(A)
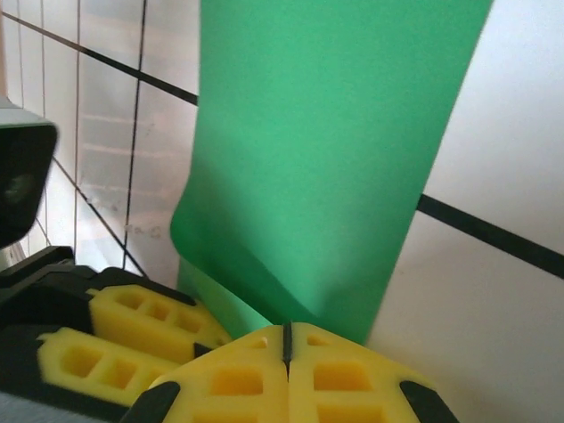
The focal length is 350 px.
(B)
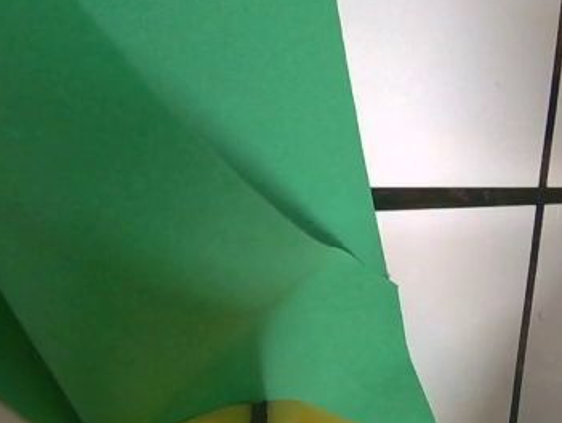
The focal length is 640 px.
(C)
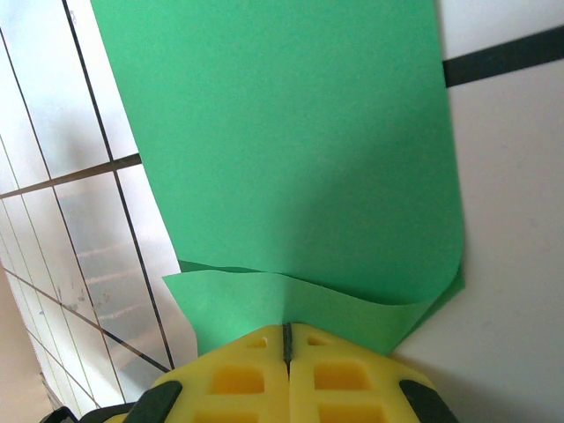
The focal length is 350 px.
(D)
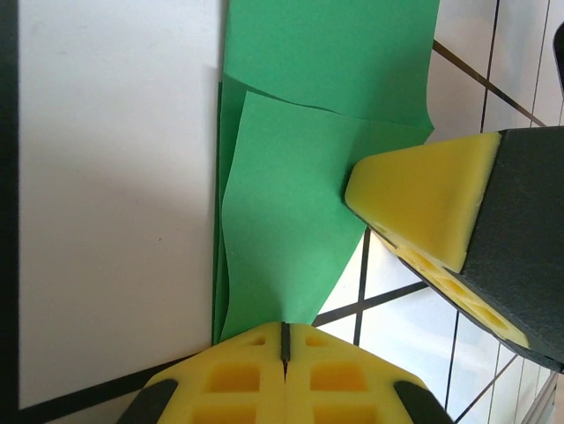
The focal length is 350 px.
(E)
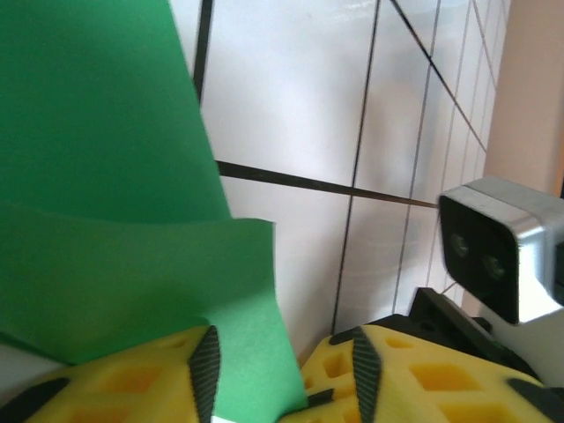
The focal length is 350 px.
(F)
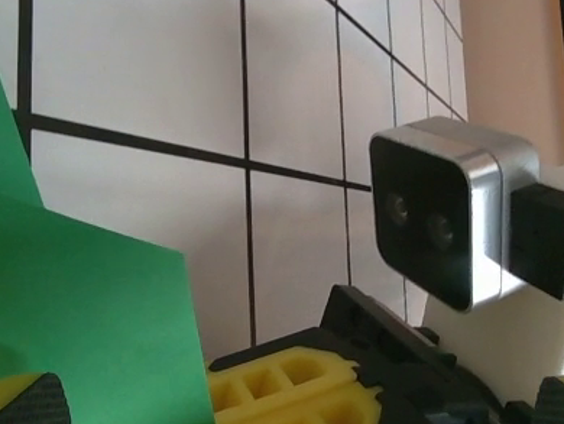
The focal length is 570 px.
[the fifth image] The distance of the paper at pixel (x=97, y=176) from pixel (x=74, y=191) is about 0.5 centimeters.
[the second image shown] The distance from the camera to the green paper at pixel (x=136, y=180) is 7.3 centimeters.
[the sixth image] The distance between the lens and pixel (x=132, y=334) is 11.1 centimeters.
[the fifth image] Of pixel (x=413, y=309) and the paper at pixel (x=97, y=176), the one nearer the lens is the paper at pixel (x=97, y=176).
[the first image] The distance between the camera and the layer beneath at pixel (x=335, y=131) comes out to 9.3 centimeters.
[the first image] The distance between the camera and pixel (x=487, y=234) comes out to 6.9 centimeters.
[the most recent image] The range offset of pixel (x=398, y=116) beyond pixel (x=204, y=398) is 28.6 centimeters.
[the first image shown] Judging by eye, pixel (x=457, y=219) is 7.3 centimeters from the camera.
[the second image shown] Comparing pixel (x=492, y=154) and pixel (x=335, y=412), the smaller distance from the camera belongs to pixel (x=335, y=412).
